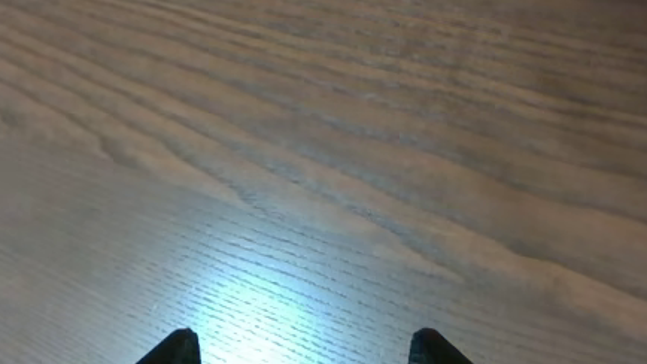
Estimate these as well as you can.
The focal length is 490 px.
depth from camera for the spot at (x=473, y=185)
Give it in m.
About 0.22 m.
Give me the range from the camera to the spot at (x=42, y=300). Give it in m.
About 0.29 m.
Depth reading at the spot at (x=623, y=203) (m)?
The spot at (x=623, y=203) sits about 0.20 m away.
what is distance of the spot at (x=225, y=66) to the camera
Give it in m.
That's 0.25 m.
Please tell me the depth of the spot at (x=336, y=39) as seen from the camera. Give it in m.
I'd estimate 0.23 m.
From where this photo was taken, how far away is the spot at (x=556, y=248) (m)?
About 0.21 m from the camera.
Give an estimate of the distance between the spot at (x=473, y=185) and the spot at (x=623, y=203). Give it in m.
roughly 0.06 m
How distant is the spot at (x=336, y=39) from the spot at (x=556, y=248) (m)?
Approximately 0.14 m.
